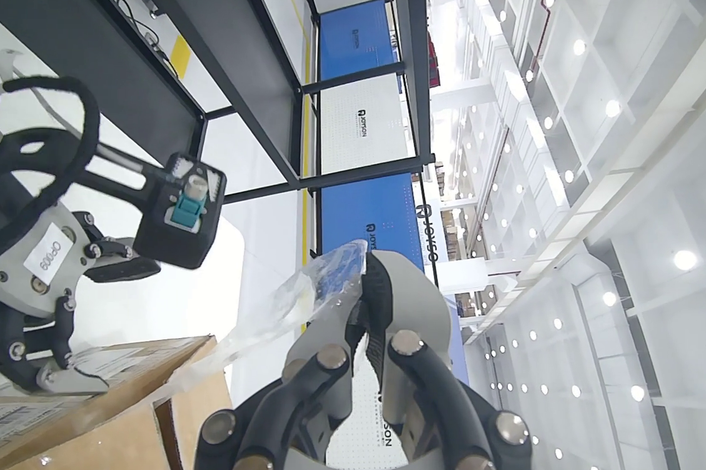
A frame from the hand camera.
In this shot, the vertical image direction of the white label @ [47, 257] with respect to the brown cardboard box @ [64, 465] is up.
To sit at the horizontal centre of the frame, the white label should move right.
